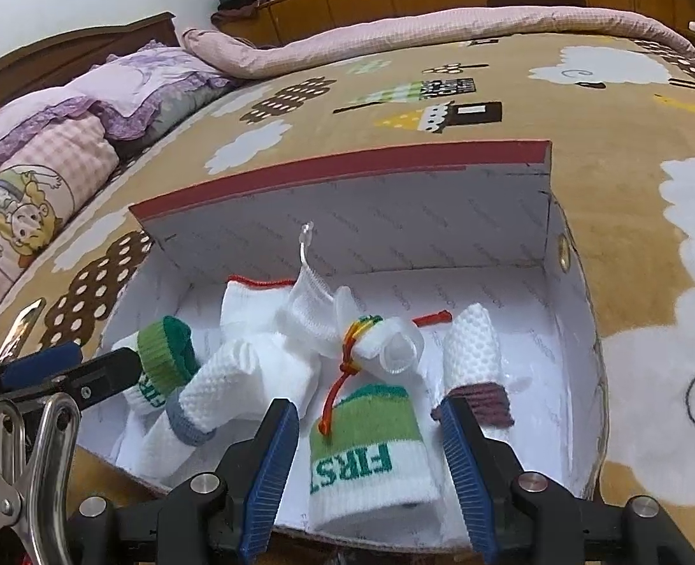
**Compute the depth of the surface at [598, 222] in camera coordinates. I need it in meters.**
Around 0.232 metres.

**Depth to the surface at [210, 40], please. I need it in meters.**
Around 1.140 metres.

**Which one's further back, the surface at [541, 342] or the surface at [242, 99]?**
The surface at [242, 99].

**Estimate the distance from the camera to the surface at [418, 481]. I need it in meters.**
Around 0.131 metres.

**Quick one: the surface at [284, 454] or the surface at [60, 139], which is farther out from the camera?**
The surface at [60, 139].

